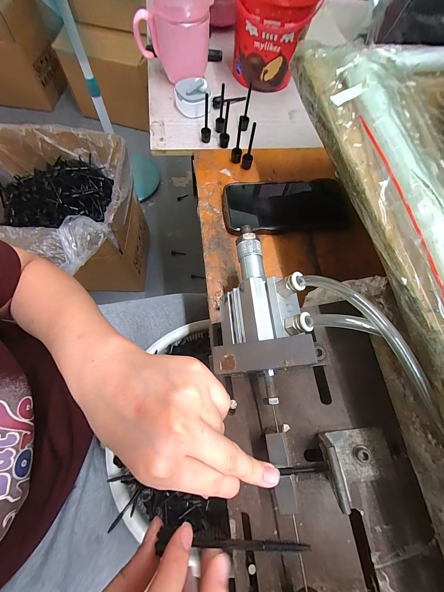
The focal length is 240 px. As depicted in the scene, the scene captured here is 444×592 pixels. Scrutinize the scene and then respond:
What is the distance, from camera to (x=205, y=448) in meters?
0.137

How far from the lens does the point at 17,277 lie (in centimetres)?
24.1

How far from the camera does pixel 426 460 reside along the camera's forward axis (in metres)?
0.194

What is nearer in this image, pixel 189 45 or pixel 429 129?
pixel 429 129

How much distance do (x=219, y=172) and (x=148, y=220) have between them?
879mm

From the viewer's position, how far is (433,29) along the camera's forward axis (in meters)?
0.274

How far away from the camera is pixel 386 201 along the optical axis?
172 millimetres

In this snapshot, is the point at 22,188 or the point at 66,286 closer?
the point at 66,286

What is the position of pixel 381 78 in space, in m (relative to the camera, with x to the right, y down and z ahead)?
(0.136, -0.185, 0.206)

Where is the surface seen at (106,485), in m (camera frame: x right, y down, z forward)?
(-0.167, 0.273, 0.350)

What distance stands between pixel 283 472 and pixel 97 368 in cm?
15.1

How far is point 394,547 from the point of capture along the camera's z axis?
0.564 feet

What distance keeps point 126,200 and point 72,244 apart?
0.178 metres

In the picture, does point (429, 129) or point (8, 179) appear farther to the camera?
point (8, 179)

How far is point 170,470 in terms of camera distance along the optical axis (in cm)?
12.3

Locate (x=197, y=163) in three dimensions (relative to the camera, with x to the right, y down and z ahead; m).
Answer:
(-0.036, -0.195, 0.356)

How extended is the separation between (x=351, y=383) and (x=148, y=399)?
0.564ft

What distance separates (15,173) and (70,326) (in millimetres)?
976

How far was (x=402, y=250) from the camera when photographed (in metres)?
0.160

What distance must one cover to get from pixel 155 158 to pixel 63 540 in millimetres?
1315

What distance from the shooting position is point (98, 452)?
0.378 metres

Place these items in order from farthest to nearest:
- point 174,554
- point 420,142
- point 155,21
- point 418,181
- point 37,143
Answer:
point 37,143
point 155,21
point 420,142
point 418,181
point 174,554

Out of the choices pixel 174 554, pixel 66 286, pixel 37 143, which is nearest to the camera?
pixel 174 554
